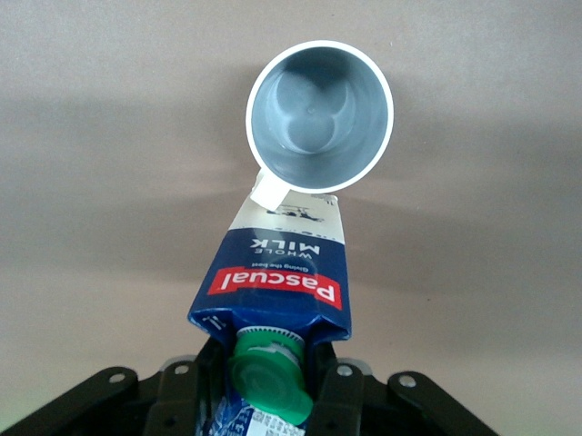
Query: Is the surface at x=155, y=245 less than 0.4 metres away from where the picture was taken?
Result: yes
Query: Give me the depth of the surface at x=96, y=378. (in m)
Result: 0.110 metres
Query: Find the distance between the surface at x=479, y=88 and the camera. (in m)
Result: 0.274 metres
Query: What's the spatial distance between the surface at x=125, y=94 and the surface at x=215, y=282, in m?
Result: 0.204 metres
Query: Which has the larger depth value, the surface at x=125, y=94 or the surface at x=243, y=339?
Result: the surface at x=125, y=94
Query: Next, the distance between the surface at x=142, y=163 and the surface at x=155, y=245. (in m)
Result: 0.077 metres
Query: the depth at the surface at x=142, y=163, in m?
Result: 0.297 metres
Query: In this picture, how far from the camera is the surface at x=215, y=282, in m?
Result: 0.152 metres
